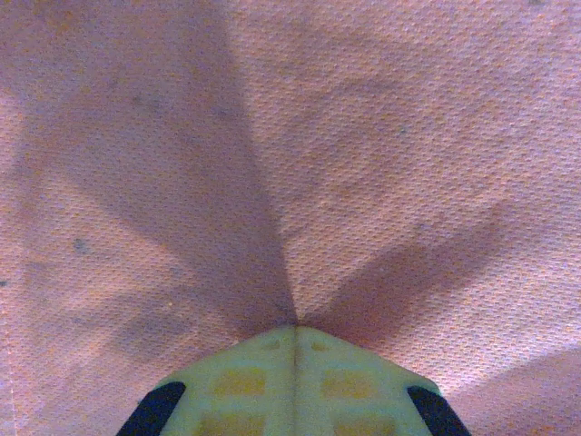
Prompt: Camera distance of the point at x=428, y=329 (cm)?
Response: The point at x=428, y=329 appears at a camera distance of 8.9cm.

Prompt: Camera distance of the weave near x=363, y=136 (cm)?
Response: The weave near x=363, y=136 appears at a camera distance of 8.1cm.

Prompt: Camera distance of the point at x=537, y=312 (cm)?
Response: The point at x=537, y=312 appears at a camera distance of 8.4cm.

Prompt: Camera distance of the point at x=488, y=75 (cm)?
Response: The point at x=488, y=75 appears at a camera distance of 7.5cm.

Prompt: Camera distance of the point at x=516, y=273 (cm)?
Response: The point at x=516, y=273 appears at a camera distance of 8.3cm.

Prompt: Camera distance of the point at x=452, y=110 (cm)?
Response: The point at x=452, y=110 appears at a camera distance of 7.8cm.

